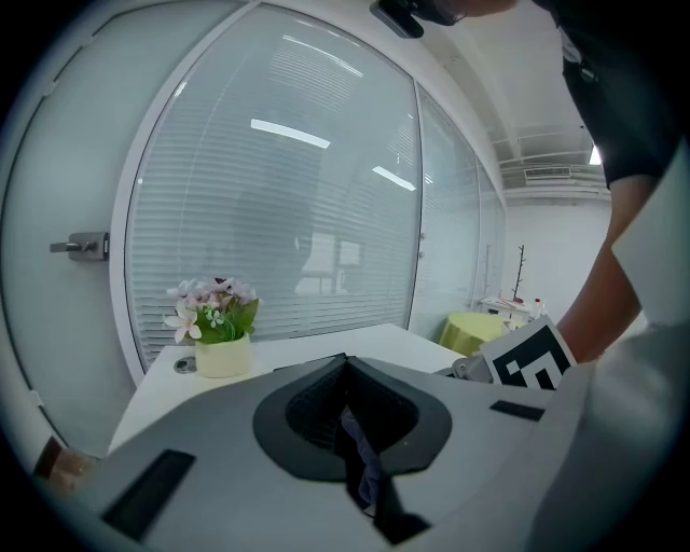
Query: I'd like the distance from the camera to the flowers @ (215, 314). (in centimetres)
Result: 23.8 cm
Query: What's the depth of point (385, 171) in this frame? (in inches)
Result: 23.9 in
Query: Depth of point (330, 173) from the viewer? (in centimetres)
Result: 49.0 cm
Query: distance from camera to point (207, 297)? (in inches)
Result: 10.4 in
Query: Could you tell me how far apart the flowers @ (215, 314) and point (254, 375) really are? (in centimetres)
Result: 15.8 cm
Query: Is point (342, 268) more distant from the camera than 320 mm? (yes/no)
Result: Yes
